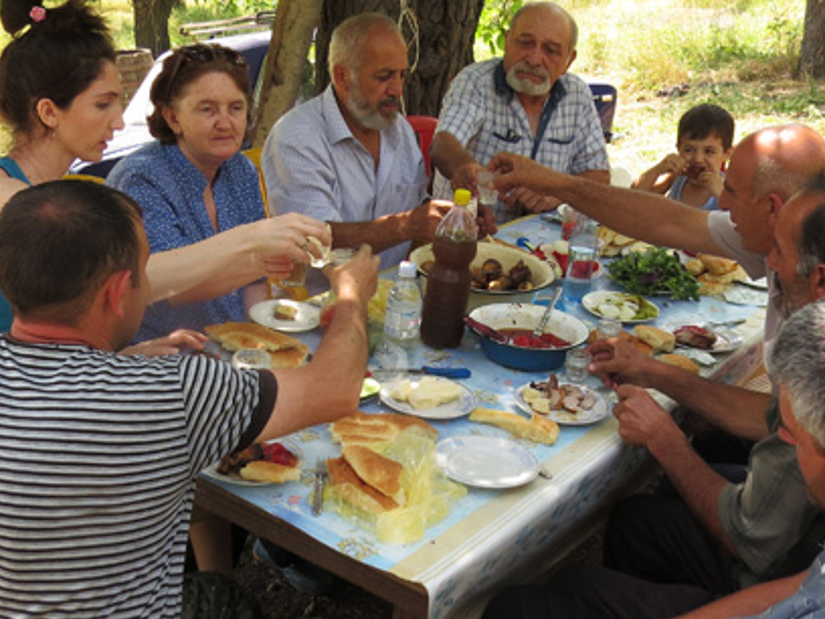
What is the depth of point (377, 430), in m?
2.399
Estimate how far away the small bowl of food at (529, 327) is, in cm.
299.6
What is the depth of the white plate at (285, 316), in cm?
310.7
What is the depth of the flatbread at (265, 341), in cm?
284.6
